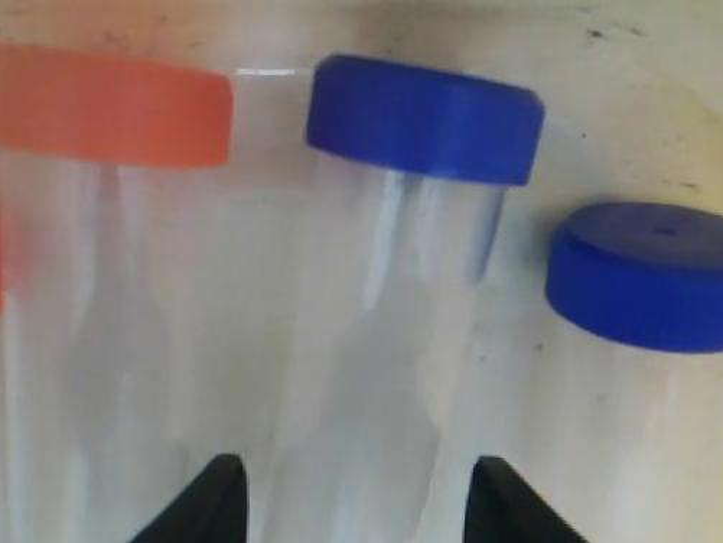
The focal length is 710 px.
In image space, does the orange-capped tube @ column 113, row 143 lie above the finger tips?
yes

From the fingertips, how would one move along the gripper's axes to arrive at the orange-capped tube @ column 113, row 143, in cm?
left by 3.5 centimetres, up by 5.9 centimetres, forward by 0.2 centimetres

